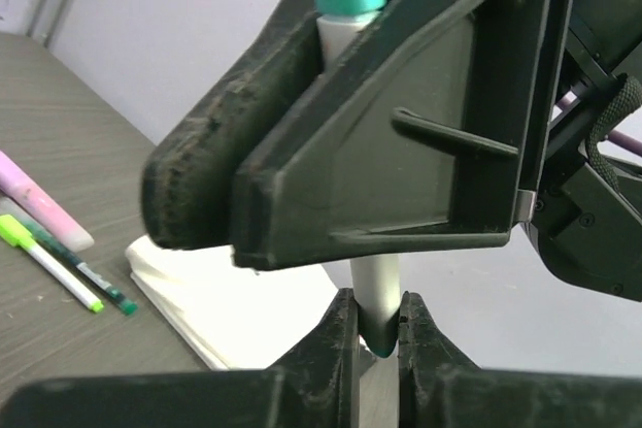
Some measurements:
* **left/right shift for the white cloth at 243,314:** 134 millimetres to the left
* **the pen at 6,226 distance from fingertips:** 356 millimetres
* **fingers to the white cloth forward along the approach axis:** 148 millimetres
